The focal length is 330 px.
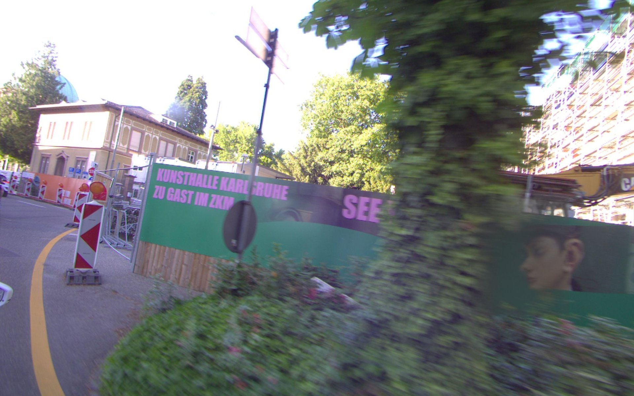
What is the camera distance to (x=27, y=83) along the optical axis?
4295 centimetres

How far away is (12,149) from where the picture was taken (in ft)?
140

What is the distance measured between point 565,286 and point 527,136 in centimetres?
333

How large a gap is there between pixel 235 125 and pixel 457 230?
67.6m

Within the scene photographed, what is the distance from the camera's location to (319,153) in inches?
1451

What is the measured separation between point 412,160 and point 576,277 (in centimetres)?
357

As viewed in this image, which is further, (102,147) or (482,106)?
(102,147)

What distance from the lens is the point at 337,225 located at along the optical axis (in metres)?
5.11

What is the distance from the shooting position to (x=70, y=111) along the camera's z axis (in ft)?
130

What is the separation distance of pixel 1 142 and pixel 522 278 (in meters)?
58.3

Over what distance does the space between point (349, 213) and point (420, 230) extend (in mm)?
3060

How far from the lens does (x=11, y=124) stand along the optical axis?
4154 cm

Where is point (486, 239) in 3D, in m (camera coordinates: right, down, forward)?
(1.00, 0.19, 1.94)

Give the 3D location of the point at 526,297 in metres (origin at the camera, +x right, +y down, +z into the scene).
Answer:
(2.75, 1.15, 4.30)

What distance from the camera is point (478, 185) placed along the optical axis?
6.37 feet

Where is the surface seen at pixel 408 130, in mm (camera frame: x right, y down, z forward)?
(603, -492, 2168)

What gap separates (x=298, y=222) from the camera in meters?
5.31

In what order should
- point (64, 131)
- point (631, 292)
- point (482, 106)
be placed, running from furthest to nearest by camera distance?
point (64, 131)
point (631, 292)
point (482, 106)

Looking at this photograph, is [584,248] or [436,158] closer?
[436,158]

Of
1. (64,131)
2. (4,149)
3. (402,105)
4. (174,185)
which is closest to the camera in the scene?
(402,105)

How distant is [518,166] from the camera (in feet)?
5.94

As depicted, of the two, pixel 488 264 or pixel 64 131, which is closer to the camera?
pixel 488 264

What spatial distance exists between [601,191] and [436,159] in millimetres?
8932
